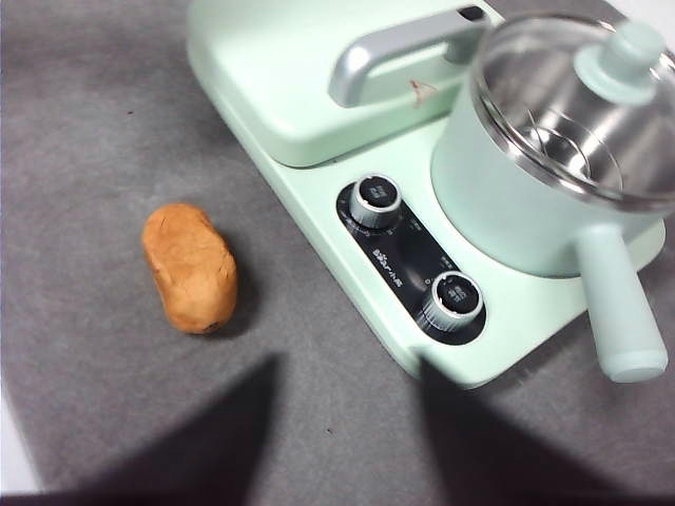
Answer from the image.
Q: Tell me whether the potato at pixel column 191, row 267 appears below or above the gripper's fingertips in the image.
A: Above.
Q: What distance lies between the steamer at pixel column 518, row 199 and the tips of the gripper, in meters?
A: Approximately 0.199 m.
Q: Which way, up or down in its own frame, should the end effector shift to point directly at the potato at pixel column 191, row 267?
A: Down.
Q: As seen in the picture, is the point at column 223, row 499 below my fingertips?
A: Yes.
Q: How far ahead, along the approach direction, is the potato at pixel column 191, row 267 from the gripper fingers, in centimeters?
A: Approximately 17.3 cm.
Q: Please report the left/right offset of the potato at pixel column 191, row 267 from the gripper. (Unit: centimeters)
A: Left by 9.8 cm.
